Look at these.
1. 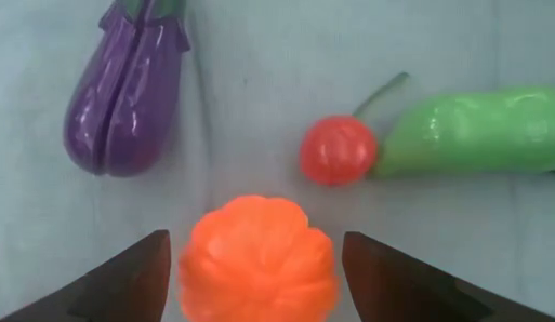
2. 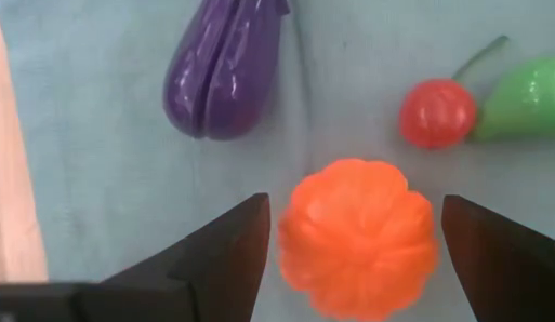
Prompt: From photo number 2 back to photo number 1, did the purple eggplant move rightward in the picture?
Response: no

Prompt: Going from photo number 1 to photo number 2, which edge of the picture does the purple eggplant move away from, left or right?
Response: left

